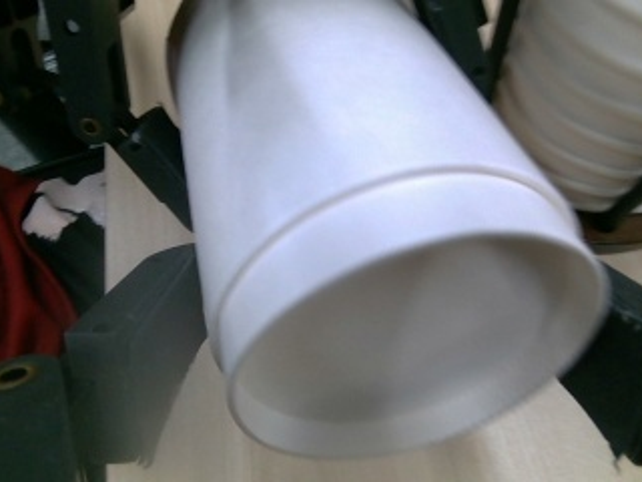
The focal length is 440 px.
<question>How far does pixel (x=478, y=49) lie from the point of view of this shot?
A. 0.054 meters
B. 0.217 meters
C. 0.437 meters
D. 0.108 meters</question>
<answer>D</answer>
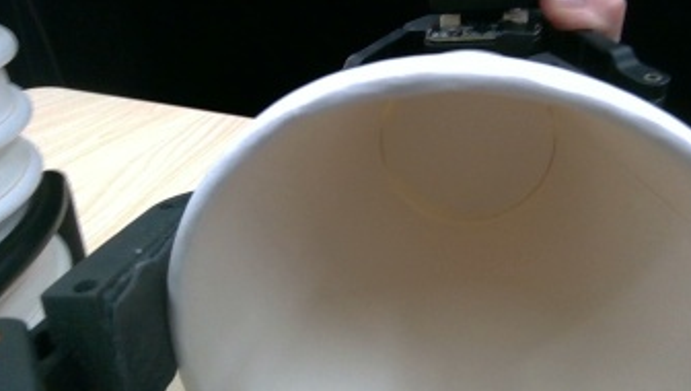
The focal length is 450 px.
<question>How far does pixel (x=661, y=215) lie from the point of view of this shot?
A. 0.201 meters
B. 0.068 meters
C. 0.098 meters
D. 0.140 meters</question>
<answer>B</answer>
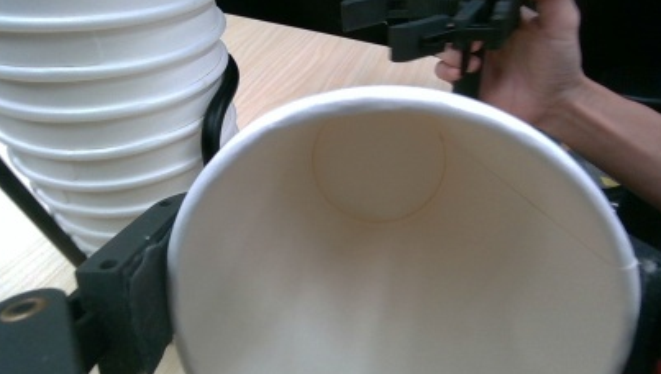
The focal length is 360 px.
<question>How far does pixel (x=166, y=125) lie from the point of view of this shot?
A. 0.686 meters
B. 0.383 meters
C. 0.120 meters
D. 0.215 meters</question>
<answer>C</answer>
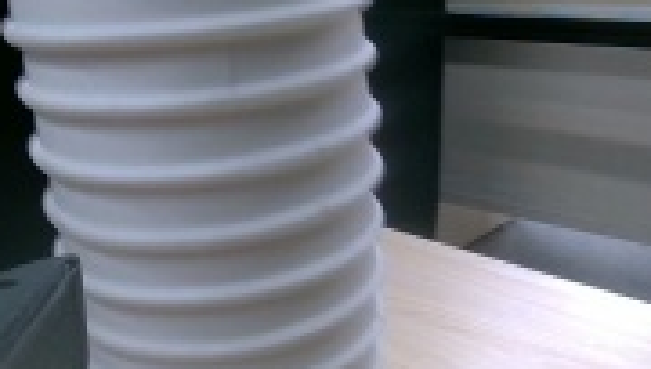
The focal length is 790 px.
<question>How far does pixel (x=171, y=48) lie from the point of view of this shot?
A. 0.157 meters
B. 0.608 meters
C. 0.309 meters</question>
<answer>A</answer>
